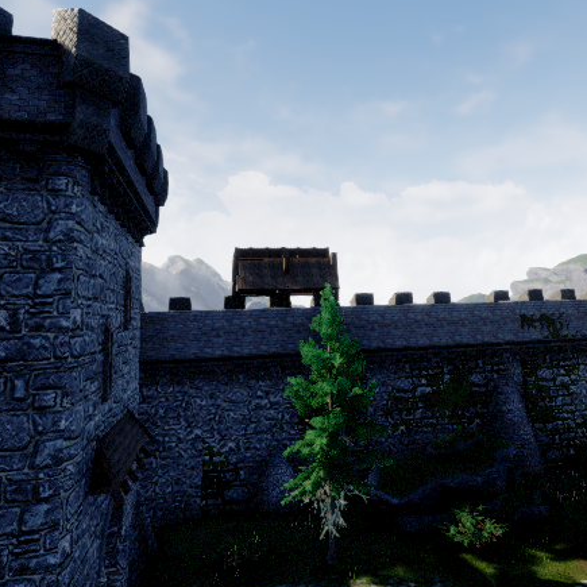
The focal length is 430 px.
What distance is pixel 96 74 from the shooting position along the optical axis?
10.1 m

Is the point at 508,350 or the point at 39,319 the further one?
the point at 508,350

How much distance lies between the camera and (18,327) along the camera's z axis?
10035 millimetres

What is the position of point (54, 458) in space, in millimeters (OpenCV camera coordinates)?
(-5196, 3530, 10077)

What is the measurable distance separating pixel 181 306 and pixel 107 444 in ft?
50.8

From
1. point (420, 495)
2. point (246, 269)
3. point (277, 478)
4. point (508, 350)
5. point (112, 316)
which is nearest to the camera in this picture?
point (112, 316)

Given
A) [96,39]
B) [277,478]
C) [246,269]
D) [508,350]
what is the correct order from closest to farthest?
[96,39] < [277,478] < [246,269] < [508,350]

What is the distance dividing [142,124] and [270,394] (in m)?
16.4

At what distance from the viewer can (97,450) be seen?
12397mm

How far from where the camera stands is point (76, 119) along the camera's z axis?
32.6 feet

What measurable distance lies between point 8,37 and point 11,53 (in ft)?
1.43

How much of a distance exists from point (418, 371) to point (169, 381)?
1458 cm

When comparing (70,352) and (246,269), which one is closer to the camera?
(70,352)

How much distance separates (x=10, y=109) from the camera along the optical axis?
32.2 ft

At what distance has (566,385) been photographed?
28.5m

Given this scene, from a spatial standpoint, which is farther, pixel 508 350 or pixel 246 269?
pixel 508 350

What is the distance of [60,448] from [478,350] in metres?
23.8

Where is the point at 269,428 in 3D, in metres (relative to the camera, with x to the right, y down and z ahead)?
(-1.28, 7.33, 24.88)

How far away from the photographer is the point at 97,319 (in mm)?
12357

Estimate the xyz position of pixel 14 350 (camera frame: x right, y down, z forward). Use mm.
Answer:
(-6162, 1191, 10000)

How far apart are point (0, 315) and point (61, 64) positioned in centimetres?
597

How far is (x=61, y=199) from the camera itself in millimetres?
10346

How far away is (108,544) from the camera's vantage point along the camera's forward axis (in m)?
16.0
